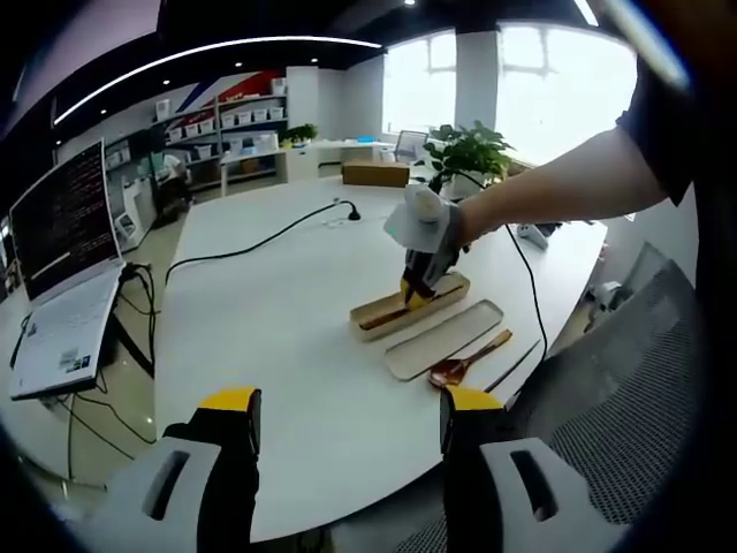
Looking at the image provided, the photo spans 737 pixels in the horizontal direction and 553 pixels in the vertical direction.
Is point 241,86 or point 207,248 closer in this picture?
point 207,248

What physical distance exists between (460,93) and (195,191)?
507.6 centimetres

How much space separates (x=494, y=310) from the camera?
382 millimetres

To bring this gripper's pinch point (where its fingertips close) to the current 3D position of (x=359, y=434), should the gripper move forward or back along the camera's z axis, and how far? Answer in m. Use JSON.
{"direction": "forward", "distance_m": 0.106}

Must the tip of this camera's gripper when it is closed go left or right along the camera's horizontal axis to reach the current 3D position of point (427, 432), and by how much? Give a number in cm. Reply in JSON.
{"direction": "right", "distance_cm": 7.4}

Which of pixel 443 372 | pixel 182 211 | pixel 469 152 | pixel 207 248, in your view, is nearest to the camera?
pixel 443 372

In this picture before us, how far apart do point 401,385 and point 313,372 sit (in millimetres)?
113

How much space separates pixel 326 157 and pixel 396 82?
1.86m

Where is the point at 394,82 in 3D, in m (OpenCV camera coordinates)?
(0.505, -3.327, 3.098)

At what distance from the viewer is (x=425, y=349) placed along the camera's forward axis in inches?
12.82

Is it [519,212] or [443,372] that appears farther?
[443,372]

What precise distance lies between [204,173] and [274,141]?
104.90 inches

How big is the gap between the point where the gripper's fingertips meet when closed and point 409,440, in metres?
0.17

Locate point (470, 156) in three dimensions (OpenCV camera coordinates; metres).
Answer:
(0.445, -0.520, 0.862)

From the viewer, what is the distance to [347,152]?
3574mm

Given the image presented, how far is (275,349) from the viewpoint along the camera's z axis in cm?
32.5

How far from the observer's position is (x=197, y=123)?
11.739 ft

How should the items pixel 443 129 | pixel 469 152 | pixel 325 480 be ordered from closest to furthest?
pixel 325 480
pixel 469 152
pixel 443 129

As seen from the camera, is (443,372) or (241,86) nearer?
(443,372)

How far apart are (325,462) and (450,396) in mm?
191

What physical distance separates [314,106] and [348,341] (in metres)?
5.71

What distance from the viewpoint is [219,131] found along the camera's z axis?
12.779 ft

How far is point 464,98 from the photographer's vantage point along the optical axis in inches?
68.82

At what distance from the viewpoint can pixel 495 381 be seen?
0.897 ft

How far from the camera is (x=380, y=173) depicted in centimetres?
97.2

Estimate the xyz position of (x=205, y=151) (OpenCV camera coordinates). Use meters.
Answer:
(-3.507, -2.841, 4.001)

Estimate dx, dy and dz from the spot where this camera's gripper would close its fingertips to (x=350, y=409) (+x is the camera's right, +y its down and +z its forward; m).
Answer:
(-0.013, 0.100, 0.132)
